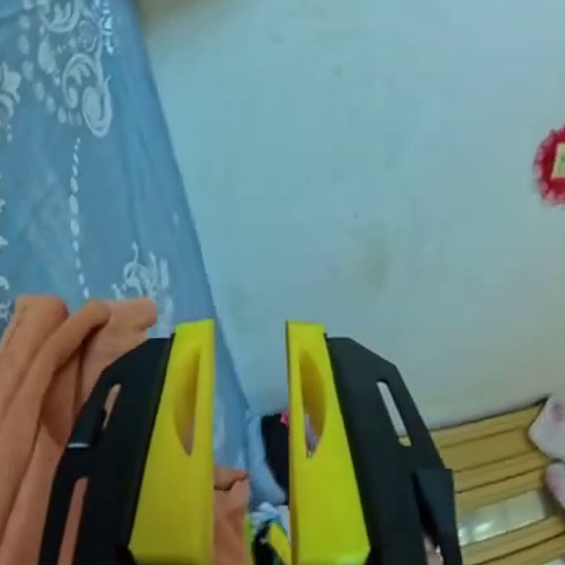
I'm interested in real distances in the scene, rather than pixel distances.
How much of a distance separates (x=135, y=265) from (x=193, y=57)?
54.1cm

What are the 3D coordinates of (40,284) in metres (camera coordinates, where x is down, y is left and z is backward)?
(-0.004, 0.238, -0.330)

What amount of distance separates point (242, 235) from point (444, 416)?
1.806 meters

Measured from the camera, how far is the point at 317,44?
83.3 centimetres

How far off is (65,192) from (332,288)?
1.055 meters

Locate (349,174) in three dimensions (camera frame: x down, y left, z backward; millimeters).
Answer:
(-312, -195, -1081)

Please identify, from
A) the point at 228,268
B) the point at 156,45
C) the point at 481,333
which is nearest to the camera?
the point at 156,45

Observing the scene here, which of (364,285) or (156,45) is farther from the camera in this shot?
(364,285)

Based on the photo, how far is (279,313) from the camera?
4.581 feet

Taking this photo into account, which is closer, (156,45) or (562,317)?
(156,45)

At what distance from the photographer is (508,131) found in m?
1.036

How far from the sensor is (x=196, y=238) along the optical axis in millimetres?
1100

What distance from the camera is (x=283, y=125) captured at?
0.957 m

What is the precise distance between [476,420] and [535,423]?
42.6cm

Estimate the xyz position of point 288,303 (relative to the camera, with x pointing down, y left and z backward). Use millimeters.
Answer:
(75, -23, -1374)

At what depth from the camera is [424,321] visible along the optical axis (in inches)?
60.99

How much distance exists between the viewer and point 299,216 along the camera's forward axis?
1145 mm

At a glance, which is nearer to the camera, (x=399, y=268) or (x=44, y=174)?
(x=44, y=174)

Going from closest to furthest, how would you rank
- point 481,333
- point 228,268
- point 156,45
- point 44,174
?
point 44,174 < point 156,45 < point 228,268 < point 481,333

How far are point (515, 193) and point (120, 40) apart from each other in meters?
1.248

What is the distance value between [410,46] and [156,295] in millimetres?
860

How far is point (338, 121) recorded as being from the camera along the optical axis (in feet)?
3.189

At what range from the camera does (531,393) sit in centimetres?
216.2
